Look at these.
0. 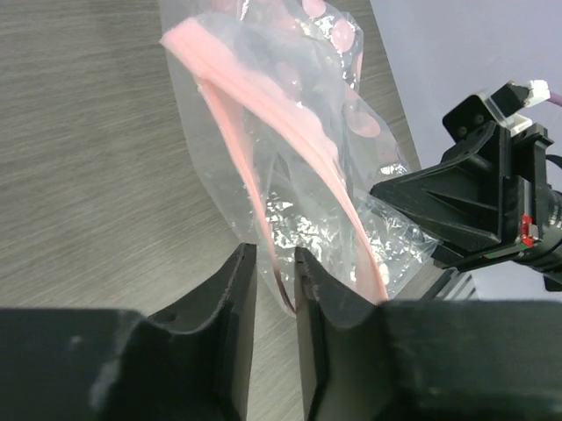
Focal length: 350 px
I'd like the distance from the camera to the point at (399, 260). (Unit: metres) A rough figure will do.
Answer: Around 0.21 m
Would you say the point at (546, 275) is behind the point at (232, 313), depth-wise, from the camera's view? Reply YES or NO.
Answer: YES
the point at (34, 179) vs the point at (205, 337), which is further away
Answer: The point at (34, 179)
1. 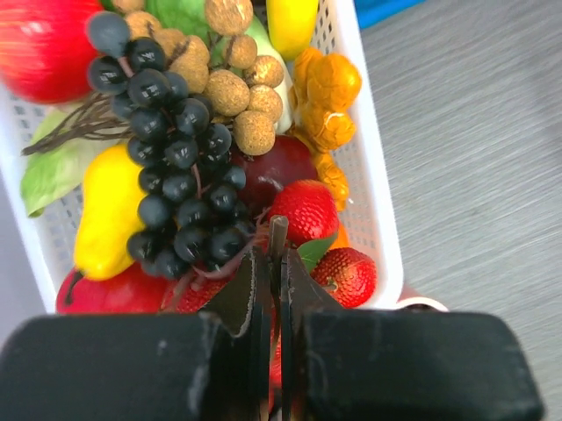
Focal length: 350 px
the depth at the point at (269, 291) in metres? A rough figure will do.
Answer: Around 0.10 m
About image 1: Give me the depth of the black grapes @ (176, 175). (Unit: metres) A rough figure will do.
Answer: Around 0.18 m
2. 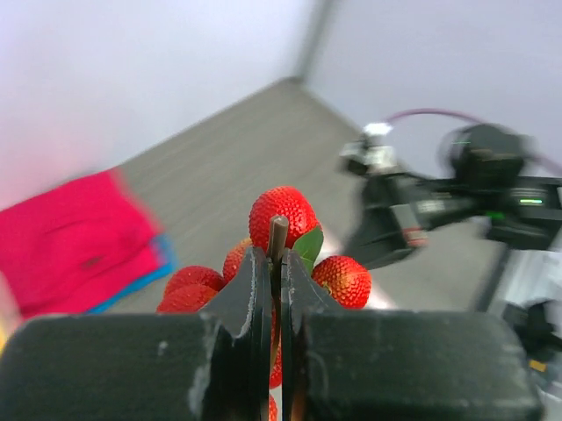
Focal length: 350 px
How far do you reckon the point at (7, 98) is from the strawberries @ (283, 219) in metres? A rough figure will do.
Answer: Around 0.49 m
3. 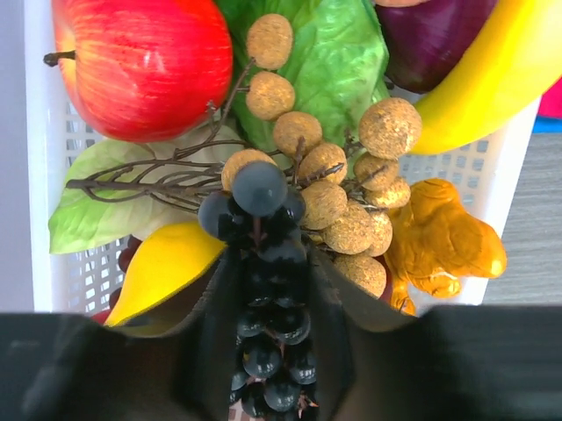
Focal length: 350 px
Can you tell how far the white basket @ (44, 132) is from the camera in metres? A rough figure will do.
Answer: Around 0.19 m
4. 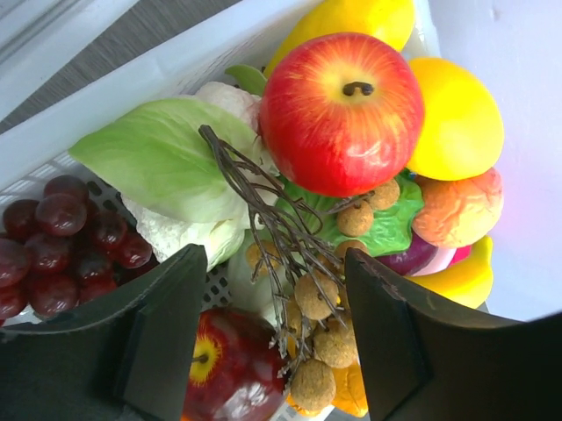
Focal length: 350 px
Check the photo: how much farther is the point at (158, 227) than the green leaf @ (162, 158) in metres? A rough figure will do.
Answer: Around 0.03 m
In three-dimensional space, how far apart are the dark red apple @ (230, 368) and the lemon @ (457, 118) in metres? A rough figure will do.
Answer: Around 0.19 m
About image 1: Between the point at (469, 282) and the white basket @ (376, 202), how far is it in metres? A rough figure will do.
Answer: Around 0.18 m
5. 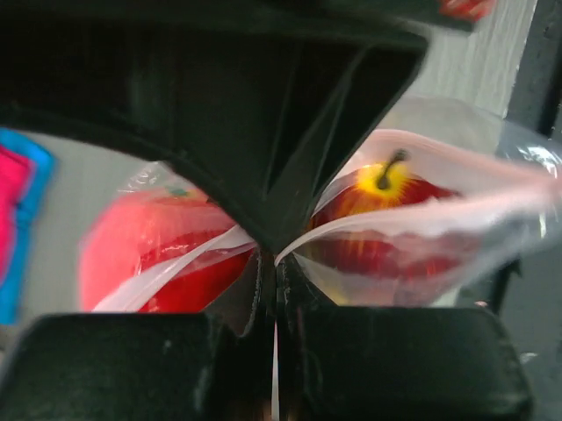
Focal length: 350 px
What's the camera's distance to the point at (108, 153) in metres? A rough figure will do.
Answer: Around 0.38 m
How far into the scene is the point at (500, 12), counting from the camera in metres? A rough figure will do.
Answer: Around 0.31 m
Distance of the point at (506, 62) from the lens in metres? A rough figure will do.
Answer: Around 0.32 m
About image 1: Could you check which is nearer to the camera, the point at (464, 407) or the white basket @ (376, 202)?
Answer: The point at (464, 407)
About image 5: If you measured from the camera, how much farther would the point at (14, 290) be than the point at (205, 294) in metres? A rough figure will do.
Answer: Around 0.27 m
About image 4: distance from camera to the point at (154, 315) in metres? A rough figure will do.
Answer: Around 0.09 m
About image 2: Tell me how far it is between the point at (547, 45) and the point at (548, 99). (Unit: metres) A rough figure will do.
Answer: Around 0.10 m
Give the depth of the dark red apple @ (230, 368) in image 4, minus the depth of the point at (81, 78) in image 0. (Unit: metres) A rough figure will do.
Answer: -0.12 m
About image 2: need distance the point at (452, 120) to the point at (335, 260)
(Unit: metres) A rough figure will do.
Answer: Around 0.73 m
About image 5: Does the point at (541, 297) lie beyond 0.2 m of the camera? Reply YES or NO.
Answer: YES
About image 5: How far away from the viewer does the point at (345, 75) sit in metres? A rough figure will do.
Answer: Around 0.07 m
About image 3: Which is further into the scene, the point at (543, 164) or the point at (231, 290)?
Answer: The point at (543, 164)
